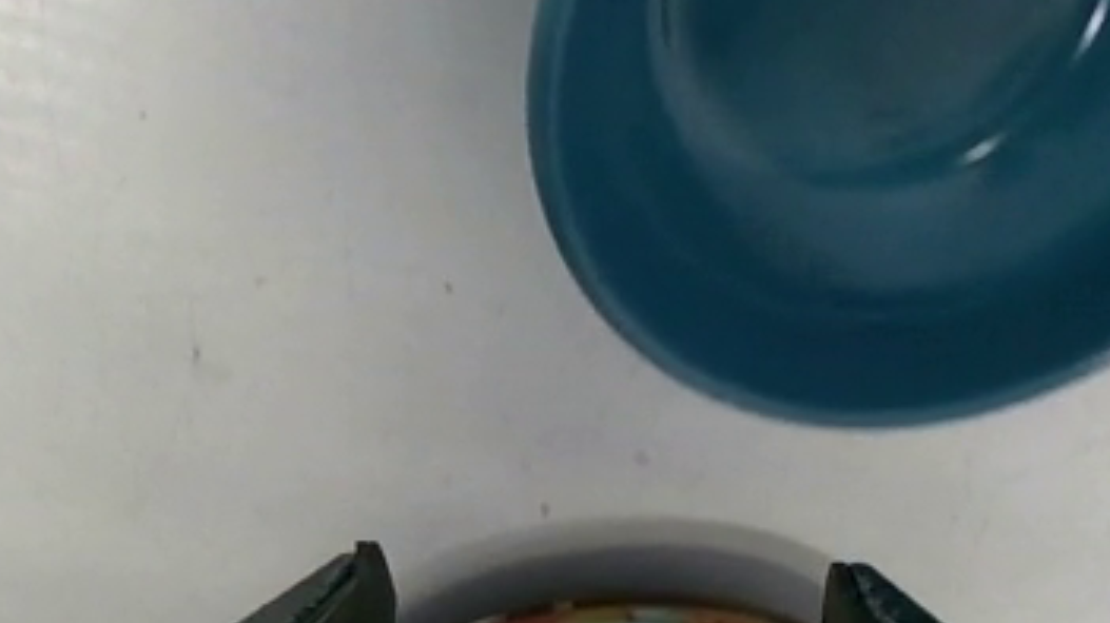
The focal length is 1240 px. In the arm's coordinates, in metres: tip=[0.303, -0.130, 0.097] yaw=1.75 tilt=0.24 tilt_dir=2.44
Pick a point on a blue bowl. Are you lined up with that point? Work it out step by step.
Blue bowl: at (969, 1)
Where the gripper would land: (530, 206)
Error right in the picture ~ 0.069 m
Error up in the picture ~ 0.035 m
Picture right, in the arm's axes = (cos(yaw), sin(yaw)) = (cos(1.75), sin(1.75)) = (-0.178, 0.984)
Picture up, in the arm's axes = (-sin(yaw), cos(yaw)) = (-0.984, -0.178)
Move = error right * picture right + error up * picture up = 0.069 * (-0.178, 0.984) + 0.035 * (-0.984, -0.178) = (-0.047, 0.062) m
Target = tip + move = (0.303, -0.130) + (-0.047, 0.062) = (0.256, -0.068) m
Distance to move = sqrt((-0.047)**2 + 0.062**2) = 0.078 m
Lined up (within 0.02 m)? 0.078 >= 0.02, so no
